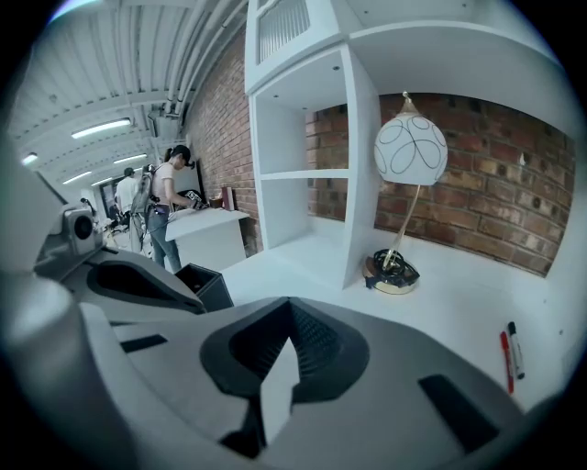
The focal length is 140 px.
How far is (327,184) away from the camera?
560 millimetres

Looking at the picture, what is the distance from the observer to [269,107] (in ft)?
1.064

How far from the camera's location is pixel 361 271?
346 millimetres

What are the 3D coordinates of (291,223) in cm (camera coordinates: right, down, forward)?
(-0.8, -2.3, 51.3)

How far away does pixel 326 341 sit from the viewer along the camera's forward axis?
62mm

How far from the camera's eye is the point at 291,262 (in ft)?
1.283

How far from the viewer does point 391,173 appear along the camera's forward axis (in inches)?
7.38

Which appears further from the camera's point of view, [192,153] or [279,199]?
[192,153]

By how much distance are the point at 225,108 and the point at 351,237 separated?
1449mm

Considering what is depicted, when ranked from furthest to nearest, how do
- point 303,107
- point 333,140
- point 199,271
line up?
point 333,140, point 303,107, point 199,271

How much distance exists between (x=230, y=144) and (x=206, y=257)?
932 mm

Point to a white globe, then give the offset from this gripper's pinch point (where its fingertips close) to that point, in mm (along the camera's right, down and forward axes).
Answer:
[408,151], offset (171, -164, 40)

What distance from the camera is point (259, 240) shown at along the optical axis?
3.679 ft

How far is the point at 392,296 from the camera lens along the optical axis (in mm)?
253

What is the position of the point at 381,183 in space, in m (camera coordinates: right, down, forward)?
(0.304, -0.161, 0.418)

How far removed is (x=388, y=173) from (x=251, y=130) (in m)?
0.363

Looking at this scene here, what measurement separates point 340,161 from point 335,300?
48.2cm

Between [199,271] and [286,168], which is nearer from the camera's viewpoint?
[199,271]
